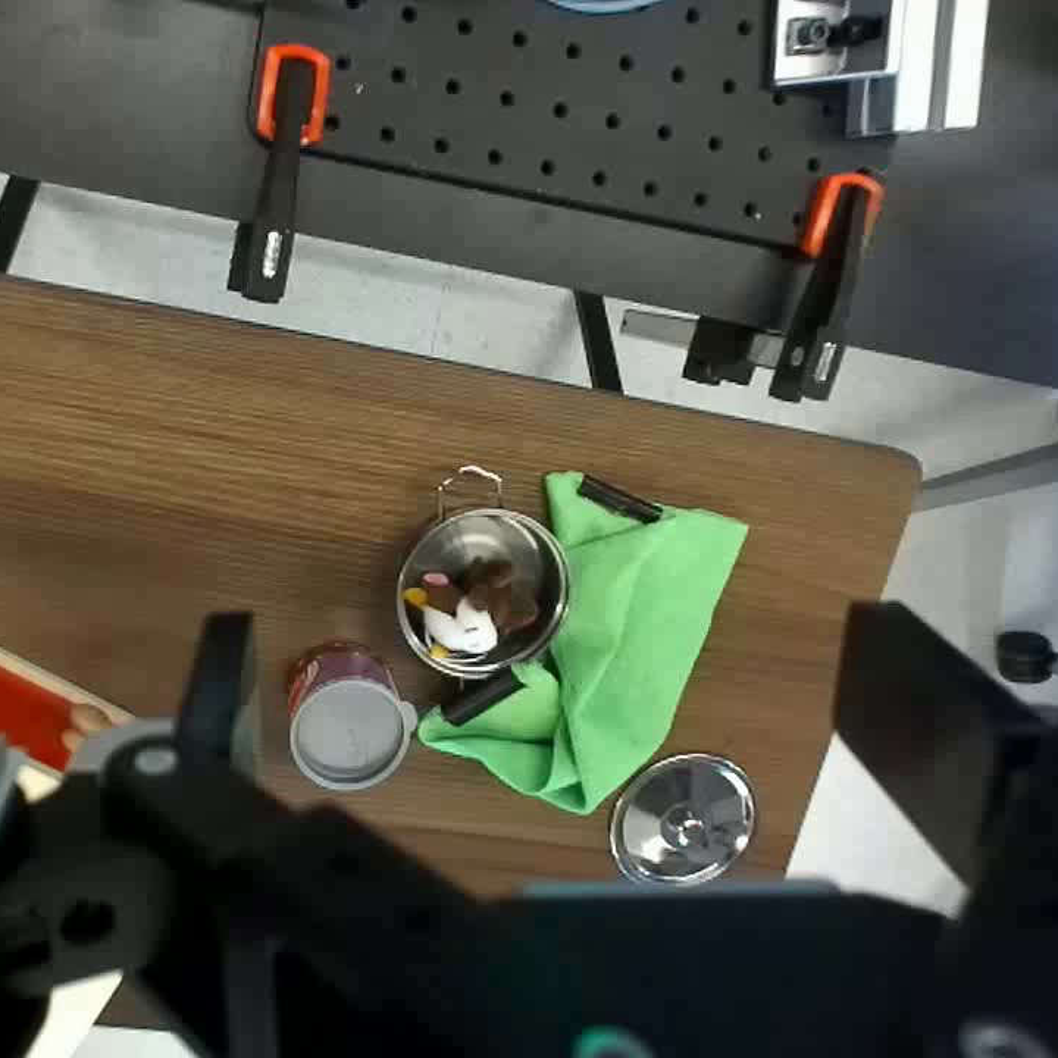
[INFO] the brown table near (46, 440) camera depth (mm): 578
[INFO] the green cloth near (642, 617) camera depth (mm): 640
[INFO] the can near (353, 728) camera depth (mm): 601
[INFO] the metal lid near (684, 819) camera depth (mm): 681
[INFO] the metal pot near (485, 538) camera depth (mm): 615
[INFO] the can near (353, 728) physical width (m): 0.07
